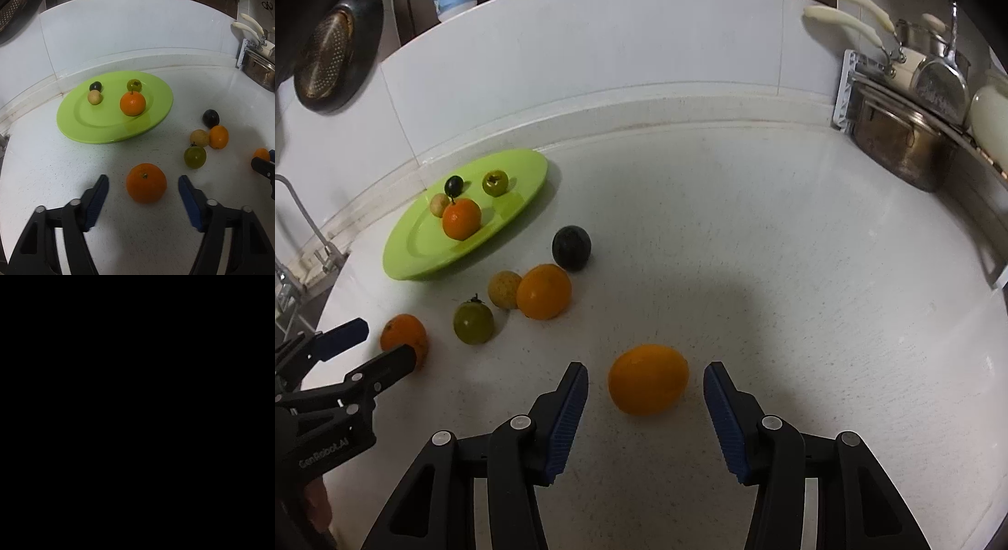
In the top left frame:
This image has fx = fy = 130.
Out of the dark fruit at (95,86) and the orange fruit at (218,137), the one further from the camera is the dark fruit.
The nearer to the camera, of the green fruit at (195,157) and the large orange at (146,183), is the large orange.
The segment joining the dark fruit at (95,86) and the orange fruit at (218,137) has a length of 239 mm.
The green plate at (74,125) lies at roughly 190 mm from the camera.
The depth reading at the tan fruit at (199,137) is 152 mm.
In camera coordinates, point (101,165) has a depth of 160 mm.
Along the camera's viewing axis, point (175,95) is 246 mm out.
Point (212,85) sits 279 mm from the camera.
